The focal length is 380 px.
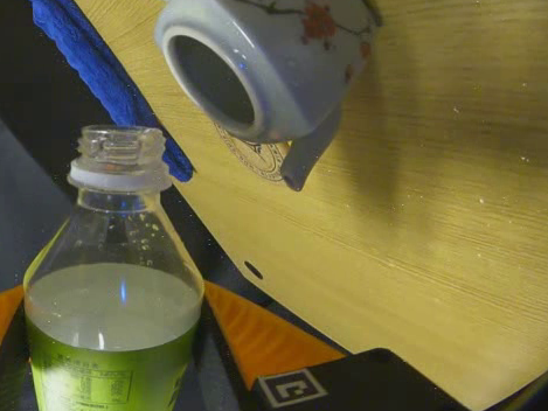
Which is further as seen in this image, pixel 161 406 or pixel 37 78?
pixel 37 78

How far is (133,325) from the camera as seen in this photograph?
0.094 m

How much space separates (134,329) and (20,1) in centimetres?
58.5

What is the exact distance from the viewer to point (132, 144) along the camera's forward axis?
0.299ft

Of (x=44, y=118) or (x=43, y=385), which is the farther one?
(x=44, y=118)

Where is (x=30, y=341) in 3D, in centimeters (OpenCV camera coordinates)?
(-6.9, 5.3, 9.4)

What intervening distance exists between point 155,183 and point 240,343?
0.191 feet

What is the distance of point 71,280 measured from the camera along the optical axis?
3.58 inches

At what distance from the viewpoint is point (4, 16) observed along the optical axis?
0.376 metres

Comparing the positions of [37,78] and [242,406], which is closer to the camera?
[242,406]

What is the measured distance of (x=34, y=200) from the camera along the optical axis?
50.9cm

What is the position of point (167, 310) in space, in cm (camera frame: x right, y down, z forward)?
(-2.7, 3.4, 10.1)

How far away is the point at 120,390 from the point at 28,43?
561 millimetres

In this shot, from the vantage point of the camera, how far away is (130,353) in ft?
0.309

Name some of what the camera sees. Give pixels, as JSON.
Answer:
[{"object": "blue cloth", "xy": [96, 60]}, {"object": "teapot", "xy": [265, 42]}, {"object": "water bottle", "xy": [113, 317]}, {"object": "round coaster", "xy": [254, 159]}, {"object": "wooden desk", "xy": [470, 176]}]

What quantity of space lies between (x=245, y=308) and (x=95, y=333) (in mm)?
51

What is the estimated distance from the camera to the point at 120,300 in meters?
0.093

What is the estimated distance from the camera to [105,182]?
8.9 cm
